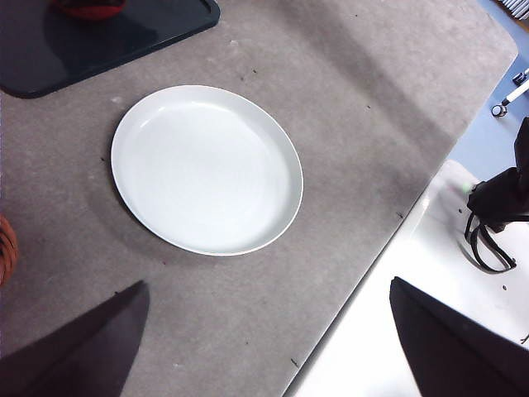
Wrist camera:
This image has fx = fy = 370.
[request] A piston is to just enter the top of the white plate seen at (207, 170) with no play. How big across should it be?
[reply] 7.0 in.
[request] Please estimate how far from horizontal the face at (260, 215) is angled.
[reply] 5°.
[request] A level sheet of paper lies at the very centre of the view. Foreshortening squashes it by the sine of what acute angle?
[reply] 56°.
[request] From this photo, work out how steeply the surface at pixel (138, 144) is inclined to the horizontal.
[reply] 19°.
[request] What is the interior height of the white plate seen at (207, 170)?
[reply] 0.5 in.
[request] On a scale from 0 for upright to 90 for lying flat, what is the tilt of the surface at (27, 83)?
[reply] 88°.
